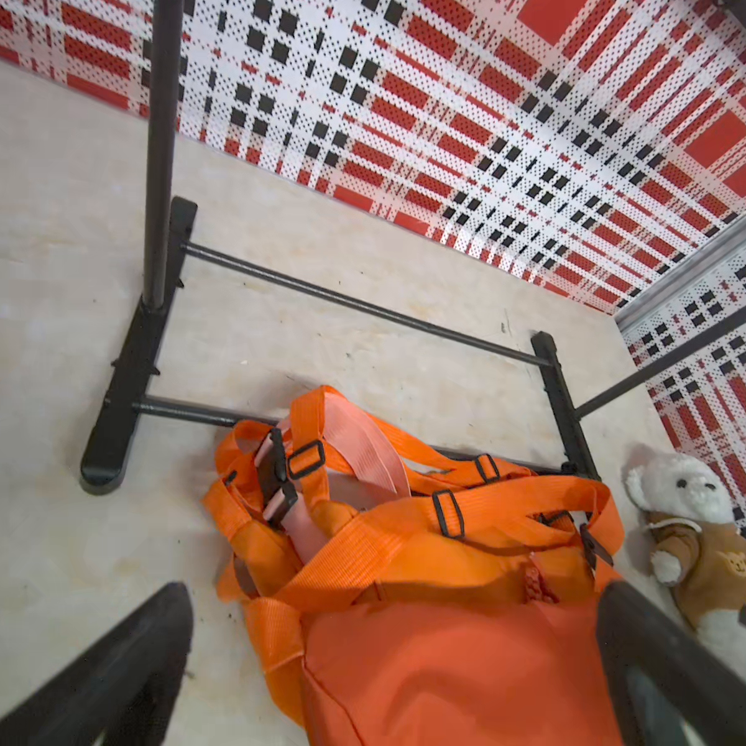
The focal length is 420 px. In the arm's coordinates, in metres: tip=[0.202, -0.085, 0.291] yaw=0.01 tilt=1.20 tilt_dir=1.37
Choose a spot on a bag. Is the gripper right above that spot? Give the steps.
Bag: at (343, 526)
Where the gripper would land: (196, 688)
Gap right in the picture ≈ 0.059 m
Gap up in the picture ≈ 0.082 m
Picture right, in the arm's axes = (cos(yaw), sin(yaw)) = (cos(0.01), sin(0.01)) = (1.000, 0.010)
Picture up, in the arm's axes = (-sin(yaw), cos(yaw)) = (-0.010, 1.000)
Move = gap right · picture right + gap up · picture up = 0.059 · (1.000, 0.010) + 0.082 · (-0.010, 1.000) = (0.058, 0.083) m
Target = tip + move = (0.202, -0.085) + (0.058, 0.083) = (0.260, -0.002) m
Distance to move = √(0.058² + 0.083²) = 0.101 m
Lined up (within 0.02 m)? 0.101 ≥ 0.02, so no
